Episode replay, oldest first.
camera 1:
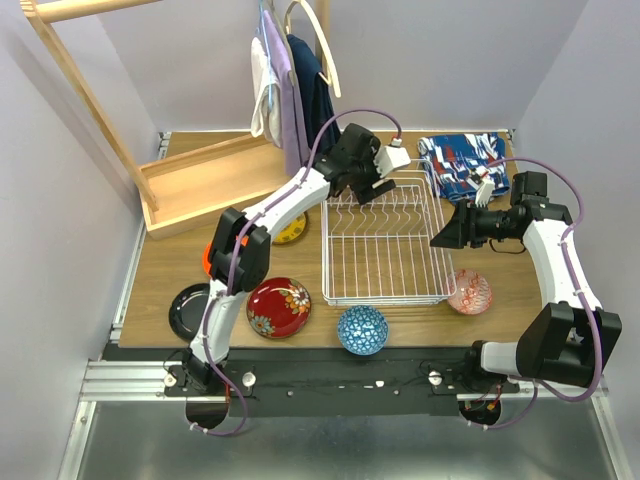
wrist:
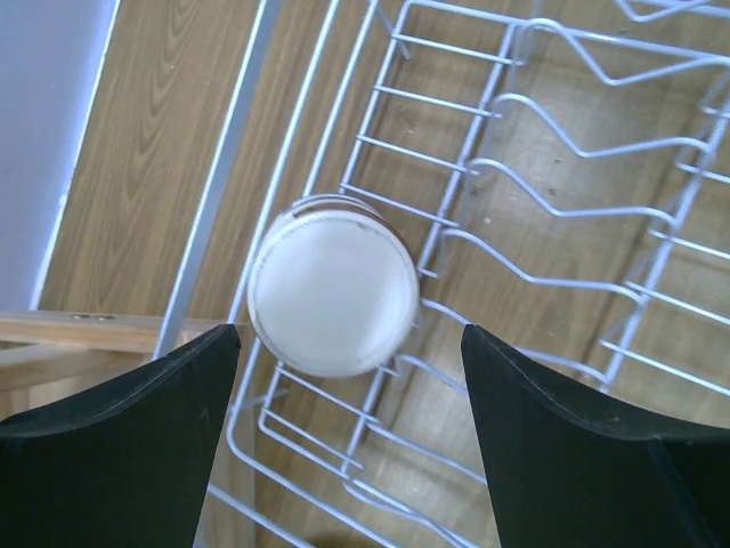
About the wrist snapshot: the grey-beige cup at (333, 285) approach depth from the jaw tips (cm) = 2
